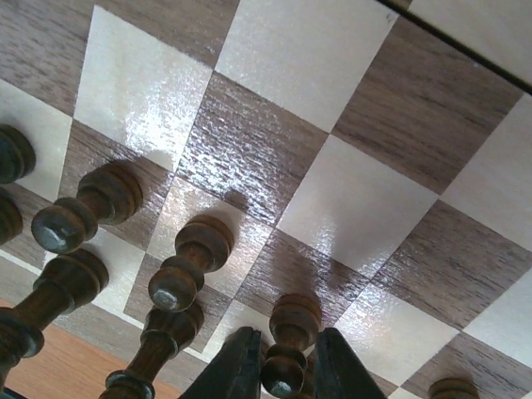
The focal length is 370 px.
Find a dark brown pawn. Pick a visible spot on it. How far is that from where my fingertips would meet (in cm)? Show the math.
Where the fingertips would meet: pixel (291, 341), depth ≈ 9.6 cm
Dark brown pawn: pixel (109, 193), depth ≈ 9.5 cm
Forward = object depth − fingertip depth = 9.5 − 9.6 = -0.1 cm
Right of the fingertips ≈ -4.7 cm
Down from the fingertips ≈ -3.8 cm
Distance = √(forward² + right² + down²) = √((-0.1)² + (-4.7)² + (-3.8)²) = 6.0 cm
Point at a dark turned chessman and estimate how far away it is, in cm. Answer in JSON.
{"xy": [205, 240], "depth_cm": 9.6}
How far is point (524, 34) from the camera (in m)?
0.071
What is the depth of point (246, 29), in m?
0.080
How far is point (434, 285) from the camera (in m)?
0.100
